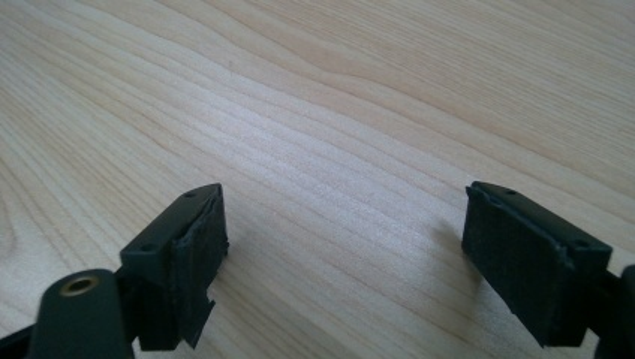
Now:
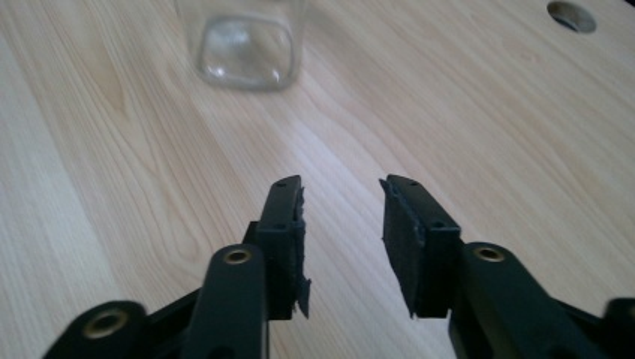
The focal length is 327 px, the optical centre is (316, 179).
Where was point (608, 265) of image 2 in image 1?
[493, 25]
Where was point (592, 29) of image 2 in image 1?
out of view
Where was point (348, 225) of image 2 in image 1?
[150, 83]
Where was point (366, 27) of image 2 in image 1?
out of view
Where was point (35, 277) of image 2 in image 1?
out of view
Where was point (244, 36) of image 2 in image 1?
out of view
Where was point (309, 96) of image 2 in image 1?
out of view
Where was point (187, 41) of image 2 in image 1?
out of view
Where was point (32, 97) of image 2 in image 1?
out of view
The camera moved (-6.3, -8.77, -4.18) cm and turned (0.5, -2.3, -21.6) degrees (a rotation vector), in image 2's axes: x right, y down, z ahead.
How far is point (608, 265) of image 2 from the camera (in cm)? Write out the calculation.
Same point in image 1: (493, 25)
Lens distortion: small
Corrected for the turn = (493, 25) rotated by (-0.5, 2.3, 21.6) degrees = (555, 104)
Shift in y = 104 - 265 = -161 px
Pixels from centre = 104 - 179 = -75 px
Depth = (focal length × move down - pixels from centre × move ahead) / shift = (327 × (-8.77) - (-75) × (-4.18)) / (-161) = (-2867.79 - 313.5) / (-161) = -3181.29 / (-161) = 19.8 cm
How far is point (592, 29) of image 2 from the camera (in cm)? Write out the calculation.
Same point in image 1: out of view, so can't triangulate
Depth ≈ 31.0 cm
